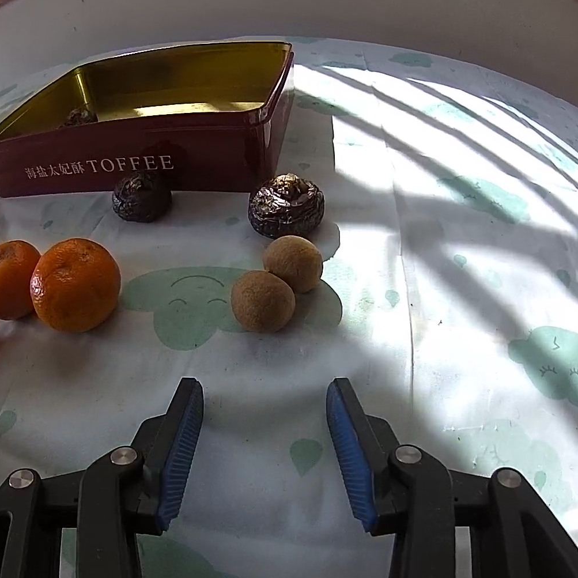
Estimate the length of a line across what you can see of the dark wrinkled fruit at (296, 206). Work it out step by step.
Real span ≈ 3.7 cm
Opposite edges: (249, 206), (324, 206)
Span in the image = 324 - 249 = 75 px
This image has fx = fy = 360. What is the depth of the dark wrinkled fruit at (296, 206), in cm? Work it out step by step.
Depth = focal length · real span / span in the image = 360 · 3.7 / 75 = 17.8 cm
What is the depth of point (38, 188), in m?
0.215
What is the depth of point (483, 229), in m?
0.177
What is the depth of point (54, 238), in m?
0.188
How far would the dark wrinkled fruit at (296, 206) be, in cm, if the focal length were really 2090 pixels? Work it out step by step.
Depth = focal length · real span / span in the image = 2090 · 3.7 / 75 = 103.1 cm
